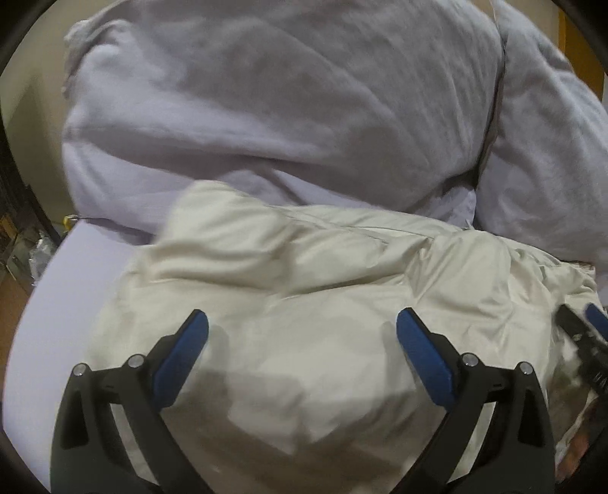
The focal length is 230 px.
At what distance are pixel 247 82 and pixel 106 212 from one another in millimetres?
187

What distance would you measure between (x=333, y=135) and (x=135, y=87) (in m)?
0.152

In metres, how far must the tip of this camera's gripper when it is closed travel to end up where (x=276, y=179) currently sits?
0.084

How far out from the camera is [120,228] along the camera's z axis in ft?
0.641

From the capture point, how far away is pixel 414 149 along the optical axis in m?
0.132

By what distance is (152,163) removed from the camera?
0.147 m

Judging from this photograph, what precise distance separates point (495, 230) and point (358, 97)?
0.169 m

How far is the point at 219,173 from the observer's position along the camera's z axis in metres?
0.152

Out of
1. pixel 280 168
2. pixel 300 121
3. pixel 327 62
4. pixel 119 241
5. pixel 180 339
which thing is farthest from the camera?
pixel 119 241

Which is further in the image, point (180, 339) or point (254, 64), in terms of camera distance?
point (254, 64)

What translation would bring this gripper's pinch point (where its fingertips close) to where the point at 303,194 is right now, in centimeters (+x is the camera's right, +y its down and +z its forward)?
(0.1, -7.0, 2.5)

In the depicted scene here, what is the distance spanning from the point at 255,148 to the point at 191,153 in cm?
5.1

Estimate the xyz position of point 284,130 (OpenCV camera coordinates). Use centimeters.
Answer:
(-1.1, -7.2, 13.3)

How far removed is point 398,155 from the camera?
13.8 centimetres

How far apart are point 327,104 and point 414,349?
0.135 meters

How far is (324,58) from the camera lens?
98mm

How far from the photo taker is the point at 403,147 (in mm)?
132

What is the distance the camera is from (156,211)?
154mm

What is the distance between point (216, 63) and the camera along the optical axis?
0.106 meters

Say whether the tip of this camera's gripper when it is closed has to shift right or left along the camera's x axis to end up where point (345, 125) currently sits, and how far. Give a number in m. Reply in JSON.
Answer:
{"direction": "right", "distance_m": 0.026}

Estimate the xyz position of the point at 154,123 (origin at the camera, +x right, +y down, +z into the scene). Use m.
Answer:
(-0.110, -0.090, 0.129)

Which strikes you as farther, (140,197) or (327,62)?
(140,197)

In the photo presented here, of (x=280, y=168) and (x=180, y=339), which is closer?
(x=180, y=339)

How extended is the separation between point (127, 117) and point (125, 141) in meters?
0.021

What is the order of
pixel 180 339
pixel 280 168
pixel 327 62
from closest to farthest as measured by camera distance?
pixel 180 339, pixel 327 62, pixel 280 168

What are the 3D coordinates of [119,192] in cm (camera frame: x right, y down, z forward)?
(-15.5, -4.5, 14.8)

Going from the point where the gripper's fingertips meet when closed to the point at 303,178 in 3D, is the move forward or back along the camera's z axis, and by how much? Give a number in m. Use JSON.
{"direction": "forward", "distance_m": 0.022}
